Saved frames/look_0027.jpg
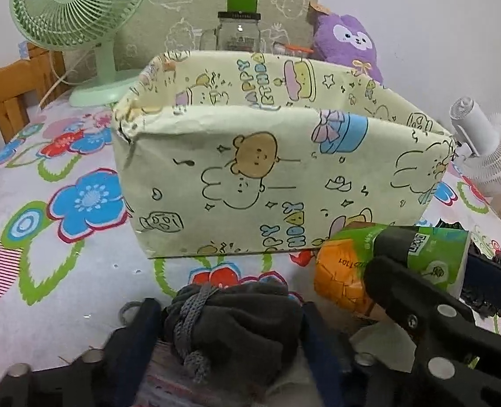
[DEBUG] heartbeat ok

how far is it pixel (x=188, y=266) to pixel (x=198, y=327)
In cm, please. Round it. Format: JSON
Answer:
{"estimate_cm": 7}
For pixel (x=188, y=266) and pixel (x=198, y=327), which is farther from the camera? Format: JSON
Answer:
{"estimate": "pixel (x=188, y=266)"}
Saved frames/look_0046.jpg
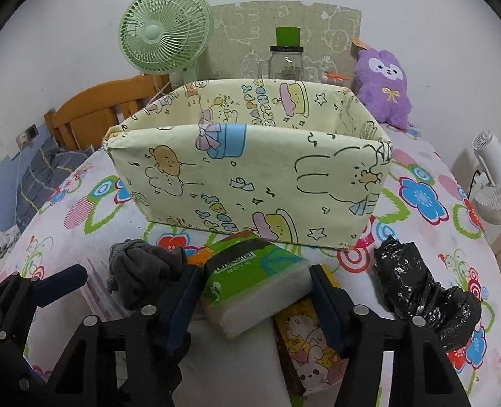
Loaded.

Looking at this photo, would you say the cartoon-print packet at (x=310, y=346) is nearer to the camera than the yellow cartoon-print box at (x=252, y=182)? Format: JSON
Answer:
{"estimate": true}
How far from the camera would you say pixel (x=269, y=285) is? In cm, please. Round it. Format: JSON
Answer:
{"estimate_cm": 9}
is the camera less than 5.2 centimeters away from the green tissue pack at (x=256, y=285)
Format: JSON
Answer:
{"estimate": false}
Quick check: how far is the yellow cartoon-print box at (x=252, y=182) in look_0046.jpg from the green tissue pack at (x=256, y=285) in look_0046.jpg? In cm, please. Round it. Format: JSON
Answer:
{"estimate_cm": 6}
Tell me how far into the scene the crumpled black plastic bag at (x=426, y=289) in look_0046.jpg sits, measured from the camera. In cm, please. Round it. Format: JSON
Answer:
{"estimate_cm": 10}
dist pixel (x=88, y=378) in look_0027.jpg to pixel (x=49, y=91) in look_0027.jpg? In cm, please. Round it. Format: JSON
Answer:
{"estimate_cm": 50}
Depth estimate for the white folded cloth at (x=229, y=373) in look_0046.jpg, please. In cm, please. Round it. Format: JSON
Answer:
{"estimate_cm": 9}
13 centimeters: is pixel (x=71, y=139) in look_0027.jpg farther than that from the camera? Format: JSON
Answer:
{"estimate": true}
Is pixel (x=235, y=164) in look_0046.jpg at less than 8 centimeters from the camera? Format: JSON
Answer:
{"estimate": false}
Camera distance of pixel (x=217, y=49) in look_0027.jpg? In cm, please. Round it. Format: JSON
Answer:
{"estimate_cm": 40}
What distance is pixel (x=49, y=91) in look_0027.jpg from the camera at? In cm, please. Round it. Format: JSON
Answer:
{"estimate_cm": 35}
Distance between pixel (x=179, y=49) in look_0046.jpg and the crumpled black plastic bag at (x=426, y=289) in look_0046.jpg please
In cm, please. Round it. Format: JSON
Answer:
{"estimate_cm": 50}
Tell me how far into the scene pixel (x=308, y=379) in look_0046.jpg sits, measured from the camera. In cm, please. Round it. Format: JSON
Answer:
{"estimate_cm": 8}
